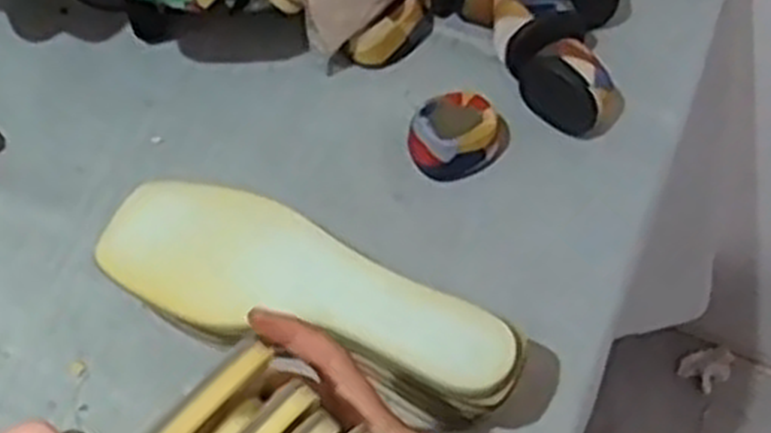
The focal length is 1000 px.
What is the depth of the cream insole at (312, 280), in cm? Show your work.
Edges: (99, 236), (520, 345)
Physical span ≈ 24.8 cm
Span in pixels = √((520 − 99)² + (345 − 236)²) = 435 px
Distance = focal length × physical span / span in pixels = 1000 × 24.8 / 435 = 57.0 cm
